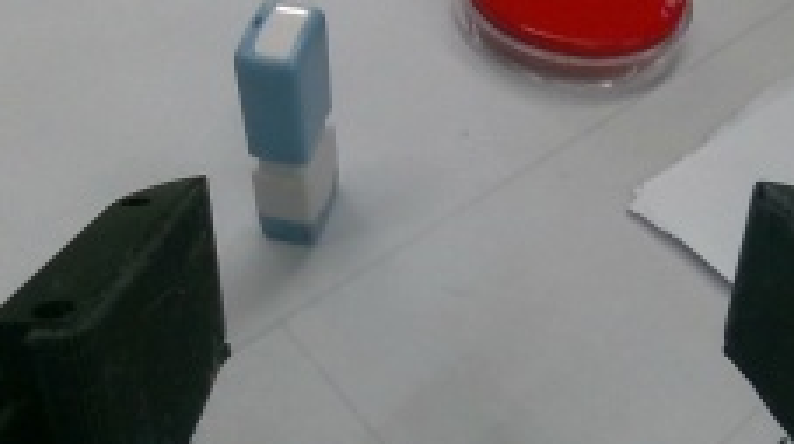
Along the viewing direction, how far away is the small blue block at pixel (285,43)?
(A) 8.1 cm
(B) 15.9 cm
(B) 15.9 cm

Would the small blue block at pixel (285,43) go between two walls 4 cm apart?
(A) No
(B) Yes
(B) Yes

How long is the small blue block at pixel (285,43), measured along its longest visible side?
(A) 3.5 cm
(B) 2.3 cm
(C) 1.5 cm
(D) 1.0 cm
(A) 3.5 cm

